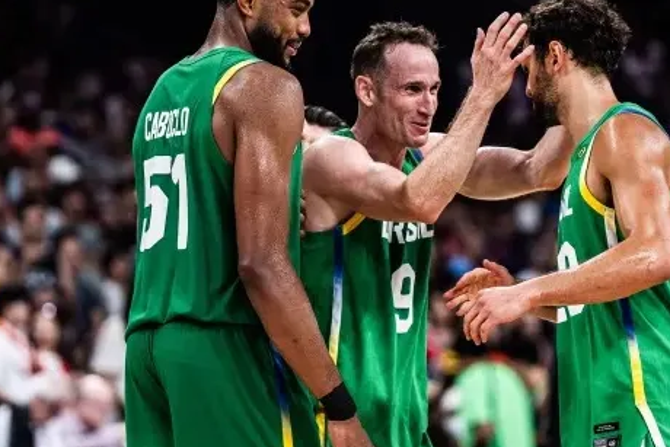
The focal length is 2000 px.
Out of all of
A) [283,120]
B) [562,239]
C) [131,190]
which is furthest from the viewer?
[131,190]

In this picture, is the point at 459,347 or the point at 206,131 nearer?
the point at 206,131

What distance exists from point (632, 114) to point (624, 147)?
164mm

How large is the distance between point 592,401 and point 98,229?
1110cm

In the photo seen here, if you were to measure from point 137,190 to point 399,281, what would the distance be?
4.18 ft

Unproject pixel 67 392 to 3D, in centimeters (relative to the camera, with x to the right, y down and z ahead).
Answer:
(-179, 114, 1355)

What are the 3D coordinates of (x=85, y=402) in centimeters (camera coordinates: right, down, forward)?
(-165, 119, 1335)

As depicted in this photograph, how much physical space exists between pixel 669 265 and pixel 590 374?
1.71 ft

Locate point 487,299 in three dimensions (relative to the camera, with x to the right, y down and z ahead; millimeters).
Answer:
(491, 245, 6452)

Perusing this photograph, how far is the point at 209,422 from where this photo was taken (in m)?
5.80

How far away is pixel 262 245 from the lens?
5734mm

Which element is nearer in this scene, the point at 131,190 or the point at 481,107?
the point at 481,107

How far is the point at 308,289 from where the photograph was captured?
707 centimetres

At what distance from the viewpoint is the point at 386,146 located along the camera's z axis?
736 centimetres

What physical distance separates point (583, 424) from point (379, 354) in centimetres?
80

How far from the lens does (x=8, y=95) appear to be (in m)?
19.7

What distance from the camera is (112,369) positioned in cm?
1509

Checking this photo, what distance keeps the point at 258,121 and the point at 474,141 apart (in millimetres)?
990

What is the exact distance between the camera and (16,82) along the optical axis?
20297 millimetres

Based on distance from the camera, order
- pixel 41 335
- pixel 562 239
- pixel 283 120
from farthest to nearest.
pixel 41 335 > pixel 562 239 > pixel 283 120

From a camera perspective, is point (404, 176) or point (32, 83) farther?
point (32, 83)

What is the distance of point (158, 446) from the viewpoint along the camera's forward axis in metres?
5.95

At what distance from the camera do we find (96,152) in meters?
19.8
